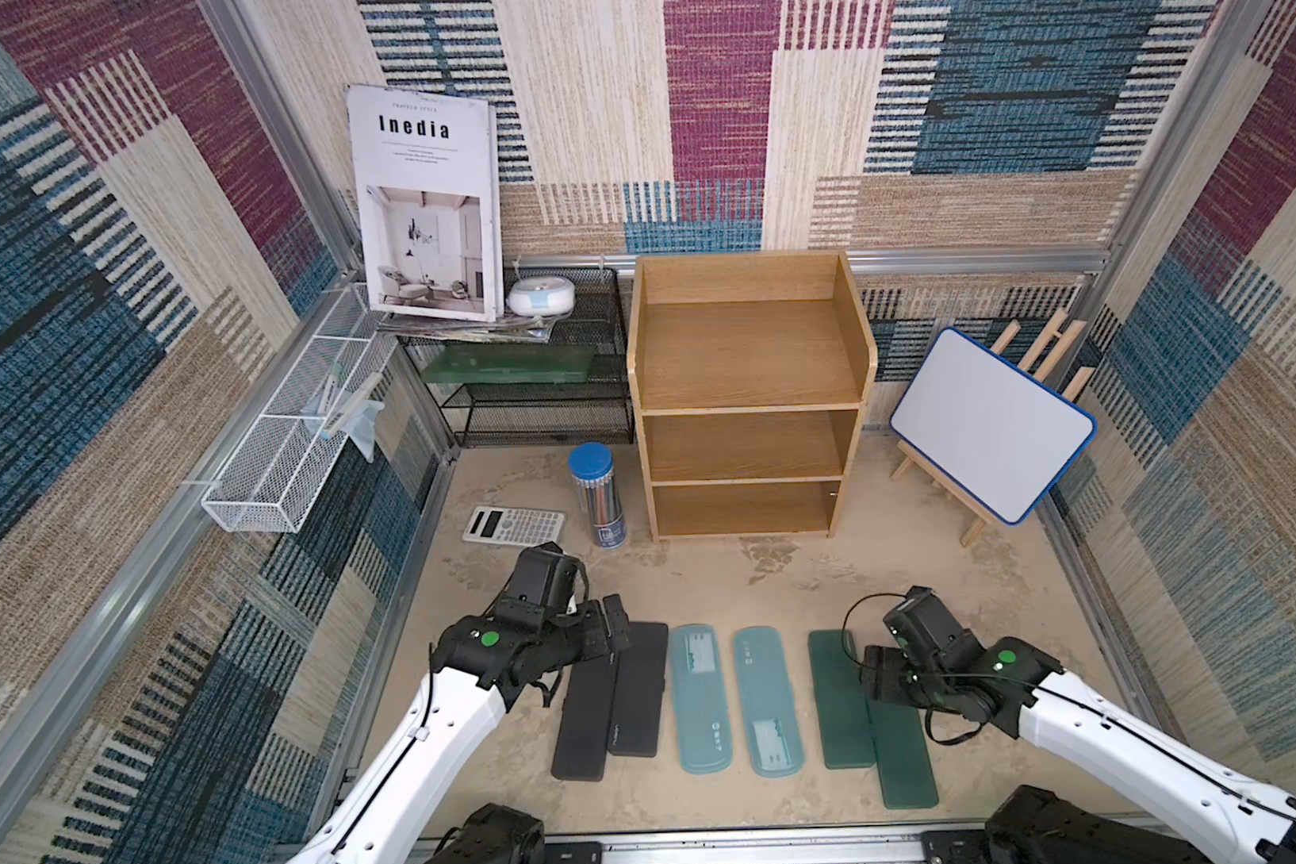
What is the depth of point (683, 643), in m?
0.93
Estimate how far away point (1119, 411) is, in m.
0.98
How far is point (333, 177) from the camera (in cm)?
85.5
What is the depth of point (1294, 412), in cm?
68.1
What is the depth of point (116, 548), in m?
0.57
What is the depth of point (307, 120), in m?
0.80
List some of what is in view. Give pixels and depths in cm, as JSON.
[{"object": "Inedia magazine", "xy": [431, 166], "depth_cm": 77.5}, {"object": "green cutting mat", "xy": [456, 362], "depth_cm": 101.3}, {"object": "wooden easel", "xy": [1066, 338], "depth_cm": 88.4}, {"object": "white round device", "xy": [540, 296], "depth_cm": 88.7}, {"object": "black wire rack", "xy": [558, 390], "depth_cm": 118.2}, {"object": "white board blue frame", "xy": [1018, 439], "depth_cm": 89.2}]
